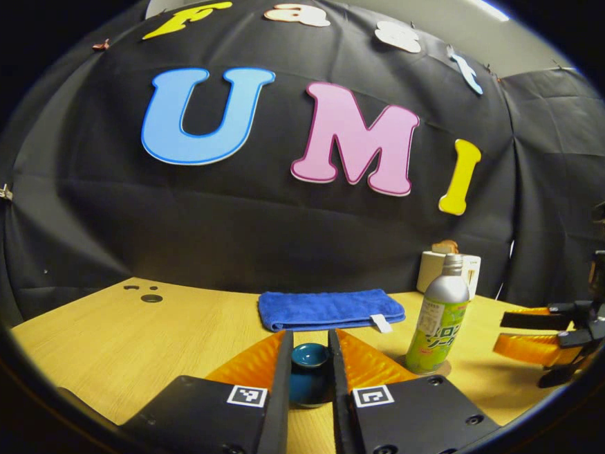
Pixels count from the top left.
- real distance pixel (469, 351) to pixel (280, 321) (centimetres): 35.4
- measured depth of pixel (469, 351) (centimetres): 24.6
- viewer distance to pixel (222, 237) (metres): 0.527
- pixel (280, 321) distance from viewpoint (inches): 14.3
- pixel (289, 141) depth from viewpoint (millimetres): 519
